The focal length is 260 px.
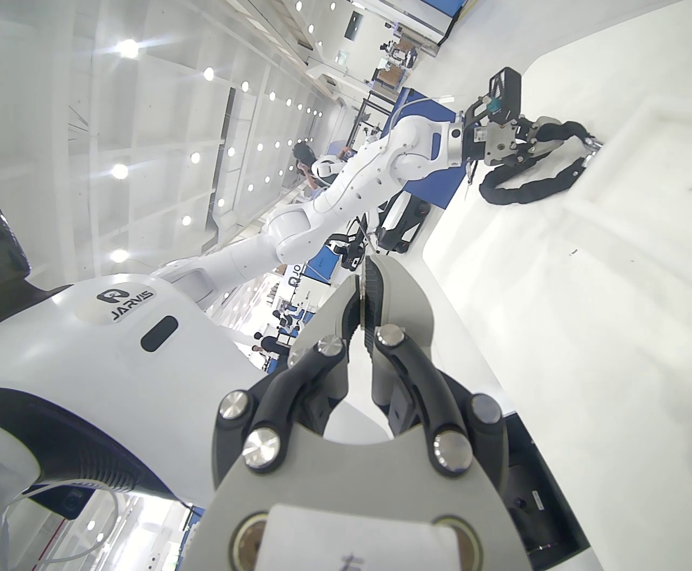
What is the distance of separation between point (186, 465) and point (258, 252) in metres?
0.391

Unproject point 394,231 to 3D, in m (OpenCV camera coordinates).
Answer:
(0.351, -0.330, 1.857)

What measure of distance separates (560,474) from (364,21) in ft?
24.673

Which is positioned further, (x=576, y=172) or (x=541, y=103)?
(x=541, y=103)

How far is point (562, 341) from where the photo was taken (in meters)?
0.306

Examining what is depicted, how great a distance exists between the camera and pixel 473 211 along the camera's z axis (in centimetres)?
62.4

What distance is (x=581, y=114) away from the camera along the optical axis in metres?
0.409

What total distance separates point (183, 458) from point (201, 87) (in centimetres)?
517.4

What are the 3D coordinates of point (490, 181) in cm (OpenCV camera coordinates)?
(29.1, -19.5, 51.7)

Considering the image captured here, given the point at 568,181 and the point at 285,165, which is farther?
the point at 285,165

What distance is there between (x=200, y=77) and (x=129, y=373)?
5.068 metres

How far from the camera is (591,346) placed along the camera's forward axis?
0.901 feet

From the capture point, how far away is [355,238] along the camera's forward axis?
2948 millimetres

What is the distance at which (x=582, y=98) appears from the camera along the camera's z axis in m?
0.418

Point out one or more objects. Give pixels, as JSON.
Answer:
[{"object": "key", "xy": [363, 299]}]

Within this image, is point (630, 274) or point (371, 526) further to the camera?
point (630, 274)

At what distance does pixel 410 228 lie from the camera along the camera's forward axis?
1835 mm

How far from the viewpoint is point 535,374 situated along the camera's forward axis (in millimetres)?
318
